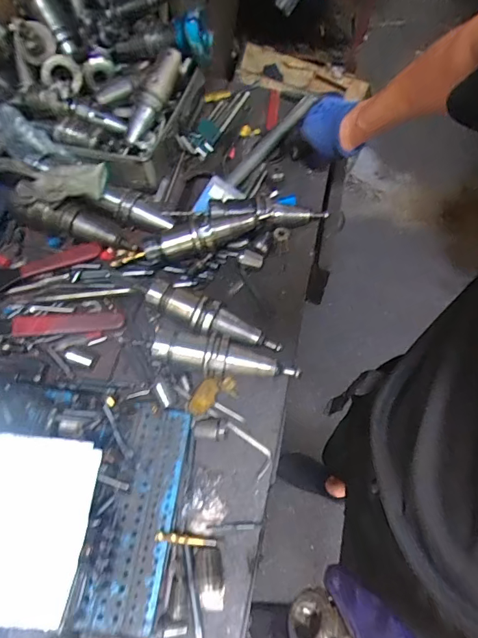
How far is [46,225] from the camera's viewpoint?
629 millimetres

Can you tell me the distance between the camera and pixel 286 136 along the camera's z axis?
741 millimetres

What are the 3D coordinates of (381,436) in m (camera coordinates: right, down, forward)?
(0.135, 0.111, 0.390)

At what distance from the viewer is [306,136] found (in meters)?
0.678

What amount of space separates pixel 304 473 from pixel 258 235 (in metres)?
0.843

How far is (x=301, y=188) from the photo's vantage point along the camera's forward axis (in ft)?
2.330

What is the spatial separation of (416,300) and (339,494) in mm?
768

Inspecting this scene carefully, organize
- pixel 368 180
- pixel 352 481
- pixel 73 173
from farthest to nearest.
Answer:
1. pixel 368 180
2. pixel 73 173
3. pixel 352 481

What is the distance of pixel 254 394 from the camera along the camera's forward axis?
555 mm

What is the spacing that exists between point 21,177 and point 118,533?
494mm

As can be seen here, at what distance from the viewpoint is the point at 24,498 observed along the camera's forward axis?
382 mm

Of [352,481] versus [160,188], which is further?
[160,188]

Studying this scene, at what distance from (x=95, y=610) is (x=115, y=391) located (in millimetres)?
238

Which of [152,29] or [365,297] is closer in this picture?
[152,29]

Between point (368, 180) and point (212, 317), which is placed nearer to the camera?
point (212, 317)

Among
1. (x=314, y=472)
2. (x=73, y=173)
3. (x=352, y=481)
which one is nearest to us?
(x=352, y=481)

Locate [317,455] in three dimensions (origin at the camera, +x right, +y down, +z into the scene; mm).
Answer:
(239, 417, 1258)

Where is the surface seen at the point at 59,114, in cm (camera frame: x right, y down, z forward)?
(-28.7, -32.7, 65.9)

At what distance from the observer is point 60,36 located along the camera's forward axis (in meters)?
0.720

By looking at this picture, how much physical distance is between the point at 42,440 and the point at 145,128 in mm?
510

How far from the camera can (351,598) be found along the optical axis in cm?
30.8

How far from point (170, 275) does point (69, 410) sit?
24.9 cm

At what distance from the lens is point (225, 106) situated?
779 millimetres
